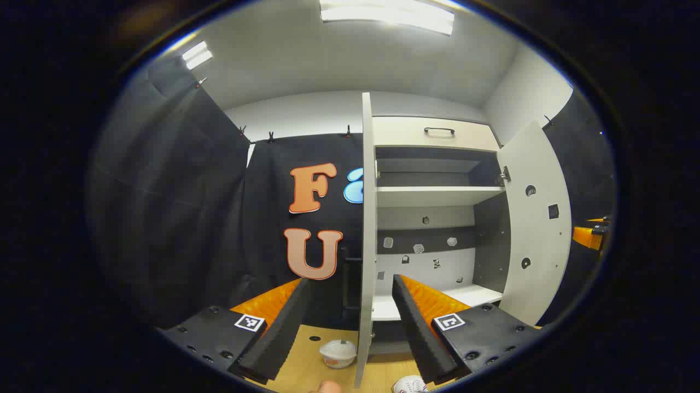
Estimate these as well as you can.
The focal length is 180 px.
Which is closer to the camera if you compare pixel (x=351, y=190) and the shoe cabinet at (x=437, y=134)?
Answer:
the shoe cabinet at (x=437, y=134)
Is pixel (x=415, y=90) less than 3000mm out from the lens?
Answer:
yes
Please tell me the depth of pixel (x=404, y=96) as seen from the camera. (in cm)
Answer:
roughly 185.4cm
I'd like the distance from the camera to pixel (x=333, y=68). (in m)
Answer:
roughly 1.491m
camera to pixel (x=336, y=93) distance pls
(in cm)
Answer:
roughly 185.9cm
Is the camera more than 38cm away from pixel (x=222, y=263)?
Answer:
yes
